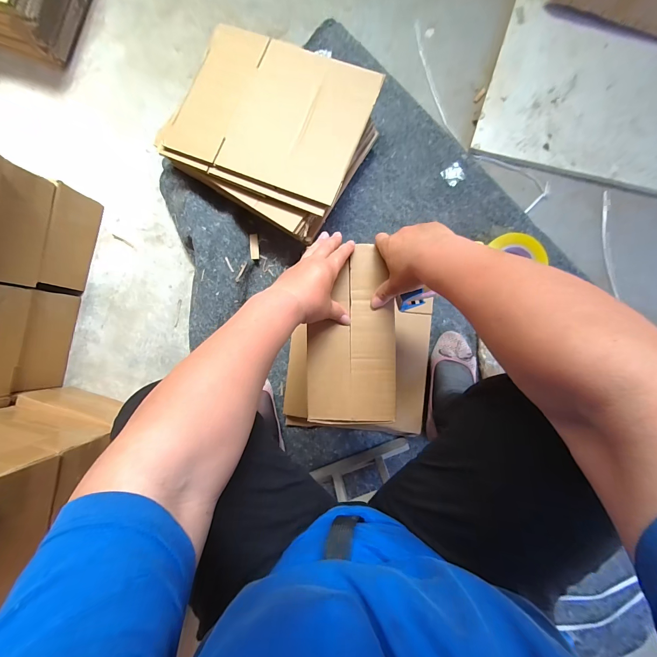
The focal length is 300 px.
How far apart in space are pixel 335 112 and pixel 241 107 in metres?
0.19

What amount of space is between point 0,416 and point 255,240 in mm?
596

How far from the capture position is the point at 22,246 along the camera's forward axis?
1.939 ft

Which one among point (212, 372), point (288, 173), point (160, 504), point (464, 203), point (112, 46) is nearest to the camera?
point (160, 504)

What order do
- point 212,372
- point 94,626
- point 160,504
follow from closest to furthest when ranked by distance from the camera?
point 94,626
point 160,504
point 212,372

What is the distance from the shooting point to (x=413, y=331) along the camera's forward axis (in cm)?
64.9

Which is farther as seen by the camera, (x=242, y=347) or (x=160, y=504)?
(x=242, y=347)

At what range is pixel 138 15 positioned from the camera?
0.81 metres

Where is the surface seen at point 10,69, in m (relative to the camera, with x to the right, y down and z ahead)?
(-0.857, -0.697, 0.817)

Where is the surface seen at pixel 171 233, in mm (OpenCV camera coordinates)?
(-392, -236, 758)

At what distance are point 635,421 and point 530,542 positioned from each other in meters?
0.19

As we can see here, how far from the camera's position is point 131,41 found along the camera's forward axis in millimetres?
794

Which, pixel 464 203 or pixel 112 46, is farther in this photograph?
pixel 112 46

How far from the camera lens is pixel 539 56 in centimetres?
70.0

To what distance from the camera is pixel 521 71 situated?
69.9 centimetres

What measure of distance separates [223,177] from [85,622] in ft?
2.14

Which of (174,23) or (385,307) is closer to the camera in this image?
(385,307)

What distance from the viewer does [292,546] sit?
34.9 cm

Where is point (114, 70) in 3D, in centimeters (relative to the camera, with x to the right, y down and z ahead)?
(-54.8, -66.2, 77.7)

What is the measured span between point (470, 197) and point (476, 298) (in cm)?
55.0

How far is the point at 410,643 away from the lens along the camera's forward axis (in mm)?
182

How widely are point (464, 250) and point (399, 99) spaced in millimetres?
645

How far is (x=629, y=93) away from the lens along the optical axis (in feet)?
2.23
